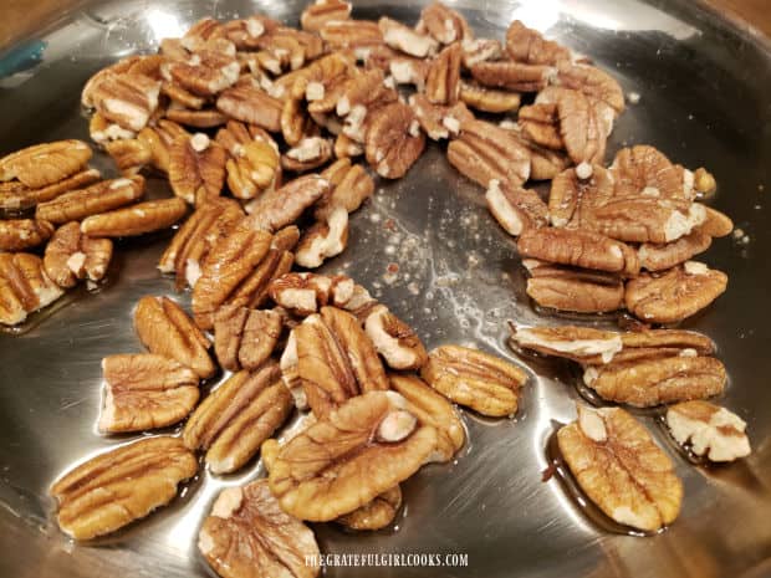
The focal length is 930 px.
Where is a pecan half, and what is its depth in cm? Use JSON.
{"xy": [350, 456], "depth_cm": 17.0}
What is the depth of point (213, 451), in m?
0.183
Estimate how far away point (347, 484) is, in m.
0.165
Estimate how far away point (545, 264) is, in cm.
21.5
